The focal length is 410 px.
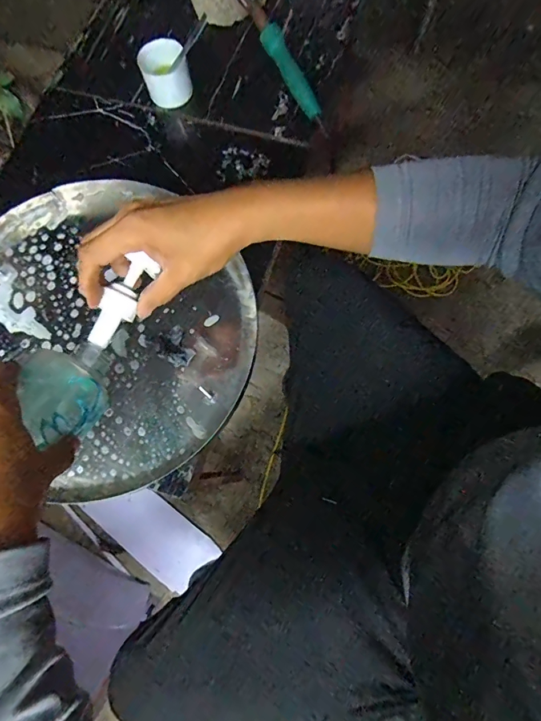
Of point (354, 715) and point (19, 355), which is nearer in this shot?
point (354, 715)

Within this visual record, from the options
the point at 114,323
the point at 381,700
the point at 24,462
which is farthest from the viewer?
the point at 381,700

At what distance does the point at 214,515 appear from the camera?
1.00 metres

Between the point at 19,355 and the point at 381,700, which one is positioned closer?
the point at 381,700

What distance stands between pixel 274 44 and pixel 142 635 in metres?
0.78

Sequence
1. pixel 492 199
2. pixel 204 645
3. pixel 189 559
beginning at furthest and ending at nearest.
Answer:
pixel 189 559
pixel 204 645
pixel 492 199

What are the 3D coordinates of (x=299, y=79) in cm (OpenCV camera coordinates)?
(3.9, -37.5, 54.9)

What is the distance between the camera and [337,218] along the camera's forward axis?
1.138 ft

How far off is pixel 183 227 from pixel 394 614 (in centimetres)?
46.3

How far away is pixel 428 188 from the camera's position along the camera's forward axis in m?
0.33

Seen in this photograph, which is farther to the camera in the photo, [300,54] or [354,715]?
[300,54]

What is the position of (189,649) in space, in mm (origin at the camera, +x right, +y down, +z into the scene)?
(-100, 355, 505)

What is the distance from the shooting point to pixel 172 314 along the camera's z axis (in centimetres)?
51.5

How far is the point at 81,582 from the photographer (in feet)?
2.95

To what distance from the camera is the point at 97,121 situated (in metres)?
0.59

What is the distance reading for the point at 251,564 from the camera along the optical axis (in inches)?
20.86

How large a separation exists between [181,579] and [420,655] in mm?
689

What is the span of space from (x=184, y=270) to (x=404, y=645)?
45.5 cm

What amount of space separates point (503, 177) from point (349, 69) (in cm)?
39.9

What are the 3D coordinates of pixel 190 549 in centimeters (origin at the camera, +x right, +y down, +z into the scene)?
(-19.4, 45.7, 99.3)

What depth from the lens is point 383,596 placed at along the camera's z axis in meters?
0.47

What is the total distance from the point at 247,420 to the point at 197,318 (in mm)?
588

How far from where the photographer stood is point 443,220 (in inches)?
13.20
